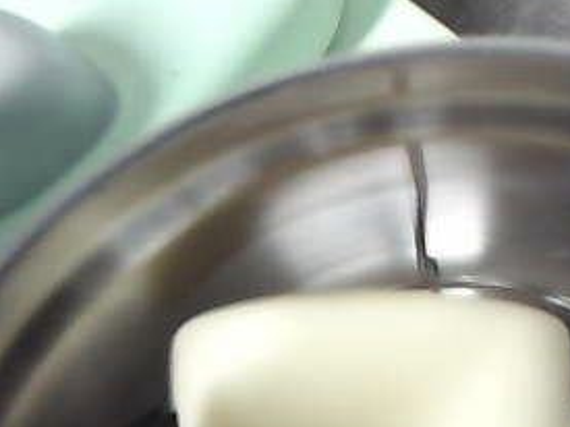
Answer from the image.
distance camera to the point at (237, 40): 18 cm.
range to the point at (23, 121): 15 cm.
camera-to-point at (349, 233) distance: 13 cm.
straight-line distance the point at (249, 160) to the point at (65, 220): 2 cm.
